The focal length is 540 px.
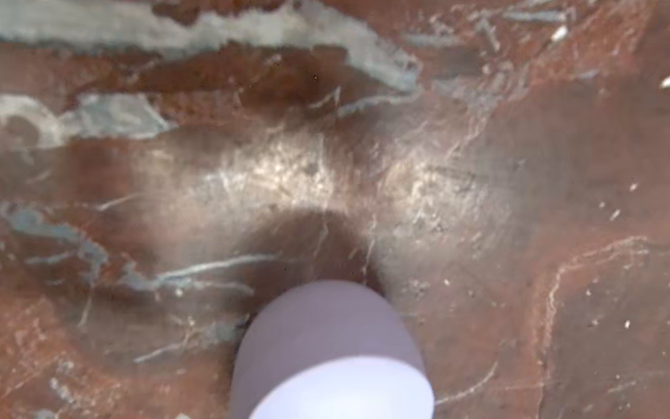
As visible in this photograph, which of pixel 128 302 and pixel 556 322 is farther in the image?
pixel 556 322

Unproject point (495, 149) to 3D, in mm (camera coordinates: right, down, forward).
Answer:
(33, -12, 111)

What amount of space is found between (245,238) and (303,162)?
1.9 cm

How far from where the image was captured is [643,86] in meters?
0.11

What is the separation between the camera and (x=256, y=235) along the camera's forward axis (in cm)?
11.0

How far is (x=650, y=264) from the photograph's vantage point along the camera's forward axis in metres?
0.14

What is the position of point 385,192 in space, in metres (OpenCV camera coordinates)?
(0.010, -0.004, 0.111)

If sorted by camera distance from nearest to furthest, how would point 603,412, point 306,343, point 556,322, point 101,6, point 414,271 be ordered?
point 101,6 → point 306,343 → point 414,271 → point 556,322 → point 603,412

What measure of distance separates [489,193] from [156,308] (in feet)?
0.24

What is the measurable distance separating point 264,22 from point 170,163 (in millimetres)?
29

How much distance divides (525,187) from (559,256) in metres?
0.02

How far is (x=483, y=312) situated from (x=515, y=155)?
4.3 cm

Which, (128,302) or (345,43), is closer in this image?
(345,43)

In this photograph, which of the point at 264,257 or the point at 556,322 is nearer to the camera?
the point at 264,257

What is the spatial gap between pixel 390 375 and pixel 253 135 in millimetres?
49

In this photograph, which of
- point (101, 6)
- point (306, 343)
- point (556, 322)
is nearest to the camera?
point (101, 6)

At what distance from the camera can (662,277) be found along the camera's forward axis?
14.7 cm

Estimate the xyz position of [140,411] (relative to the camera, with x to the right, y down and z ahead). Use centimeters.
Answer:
(-4.6, 4.4, 13.0)

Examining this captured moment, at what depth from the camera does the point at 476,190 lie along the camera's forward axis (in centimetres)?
11.6

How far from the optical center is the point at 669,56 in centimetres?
10.8

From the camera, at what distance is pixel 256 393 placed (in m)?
0.10

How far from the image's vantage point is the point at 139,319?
0.377 feet

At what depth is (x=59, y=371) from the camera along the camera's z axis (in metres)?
0.12
